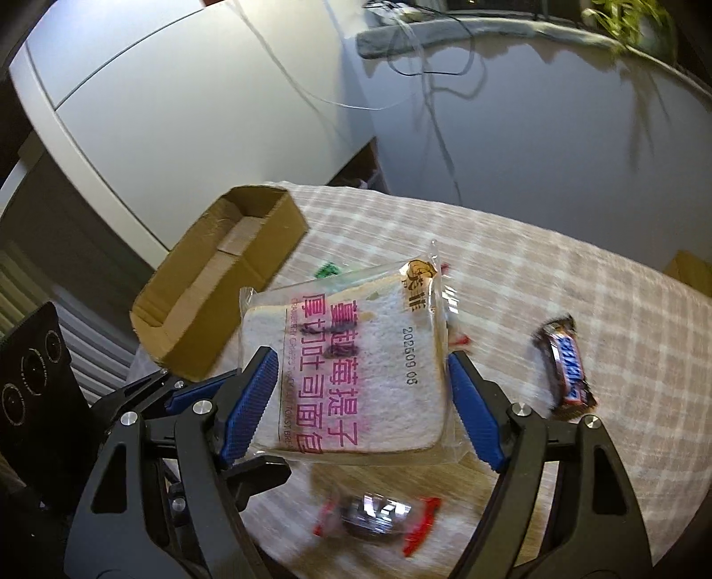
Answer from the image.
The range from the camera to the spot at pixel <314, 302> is 5.1 in.
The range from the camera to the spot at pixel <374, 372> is 4.1 in.
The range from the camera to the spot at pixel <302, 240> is 13.8 in.
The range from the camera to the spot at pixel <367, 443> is 3.7 in.
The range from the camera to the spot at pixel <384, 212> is 13.0 in.
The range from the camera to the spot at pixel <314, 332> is 4.8 in.
